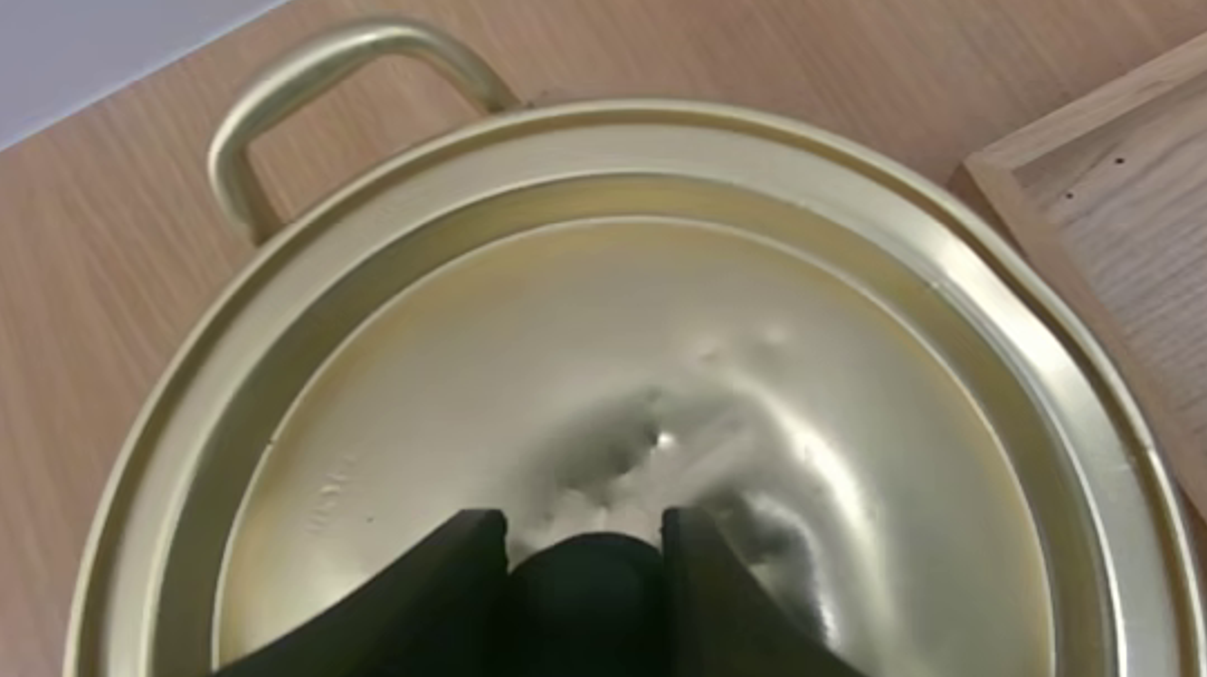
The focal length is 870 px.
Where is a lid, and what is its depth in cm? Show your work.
Position in the image: (580, 318)
Opposite edges: (161, 383), (1178, 520)
Apparent size = √((1178 - 161)² + (520 - 383)²) = 1026 px
Physical size ≈ 15.8 cm
Depth = focal length × physical size / apparent size = 870 × 15.8 / 1026 = 13.4 cm
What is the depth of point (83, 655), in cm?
13.4
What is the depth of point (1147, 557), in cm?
12.8
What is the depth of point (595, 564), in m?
0.117
